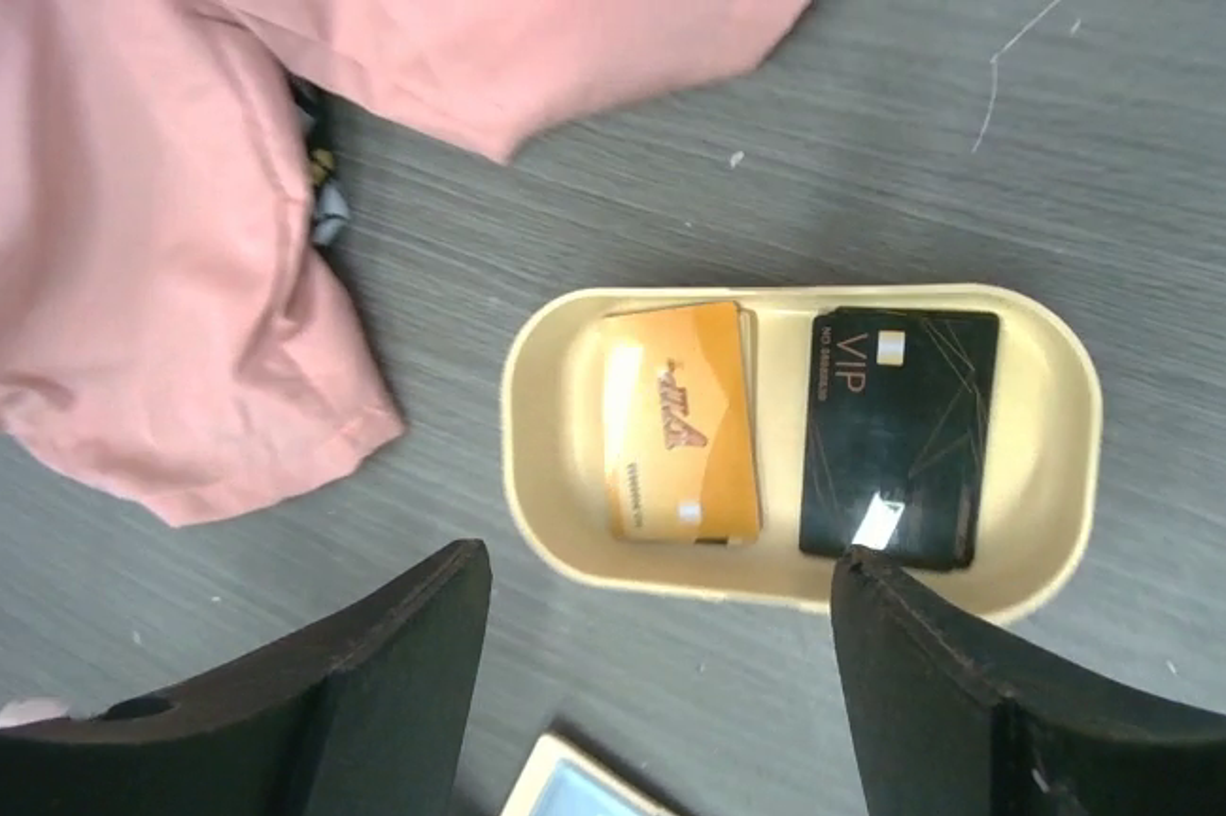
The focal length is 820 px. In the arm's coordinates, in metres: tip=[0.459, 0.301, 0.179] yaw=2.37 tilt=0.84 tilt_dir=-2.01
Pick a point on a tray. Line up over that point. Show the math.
Tray: at (1036, 473)
Where the gripper would land: (804, 477)
Gap right in the image ≈ 0.076 m
Gap up in the image ≈ 0.005 m
Image right, in the arm's axes = (cos(yaw), sin(yaw)) = (cos(2.37), sin(2.37)) = (-0.717, 0.697)
Image up, in the arm's axes = (-sin(yaw), cos(yaw)) = (-0.697, -0.717)
Move = gap right * image right + gap up * image up = 0.076 * (-0.717, 0.697) + 0.005 * (-0.697, -0.717) = (-0.058, 0.049) m
Goal = tip + move = (0.459, 0.301) + (-0.058, 0.049) = (0.401, 0.350) m
Distance to move = sqrt((-0.058)^2 + 0.049^2) = 0.076 m
Lined up before the move (within 0.02 m)? 0.076 >= 0.02, so no
